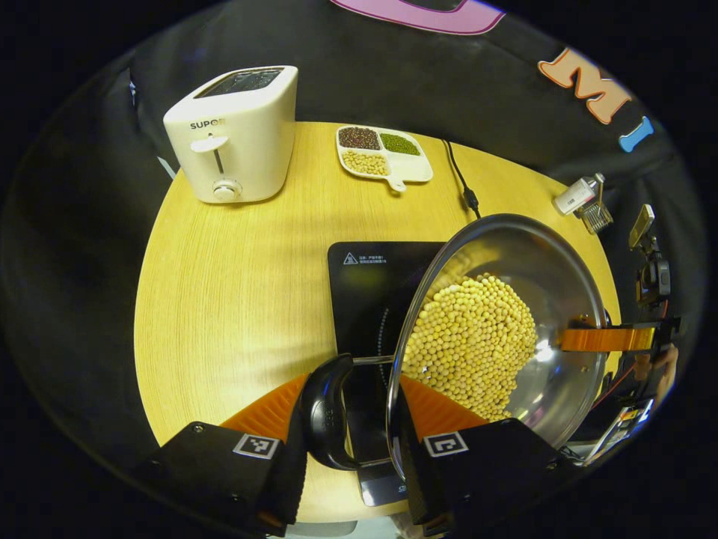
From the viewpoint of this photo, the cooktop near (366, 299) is 20.3 cm away.
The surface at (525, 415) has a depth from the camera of 17.0 cm.
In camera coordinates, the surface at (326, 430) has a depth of 9.1 cm.
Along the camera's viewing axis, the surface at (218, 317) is 20.7 cm out.
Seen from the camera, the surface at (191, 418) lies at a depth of 15.3 cm.
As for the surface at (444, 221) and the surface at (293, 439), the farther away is the surface at (444, 221).
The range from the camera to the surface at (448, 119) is 37.0 cm.
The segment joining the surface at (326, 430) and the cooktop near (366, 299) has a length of 12.9 cm.
